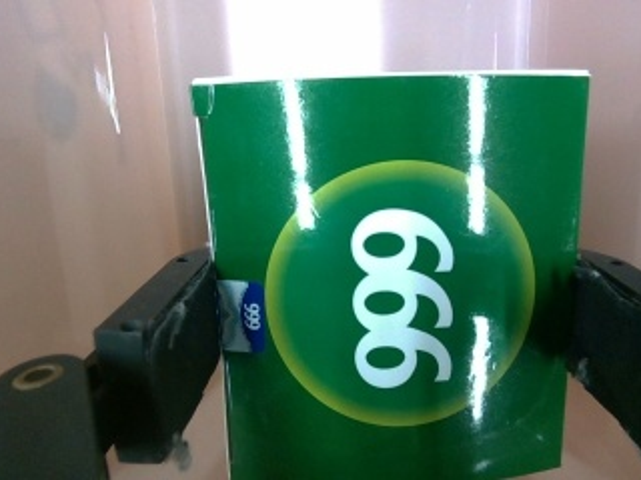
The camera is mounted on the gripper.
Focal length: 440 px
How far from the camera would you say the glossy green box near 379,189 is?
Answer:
about 8.1 cm
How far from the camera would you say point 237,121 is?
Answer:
about 8.1 cm
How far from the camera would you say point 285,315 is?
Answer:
about 8.7 cm
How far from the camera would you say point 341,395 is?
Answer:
about 8.8 cm
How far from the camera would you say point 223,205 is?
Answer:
about 8.4 cm
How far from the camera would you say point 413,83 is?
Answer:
about 7.6 cm
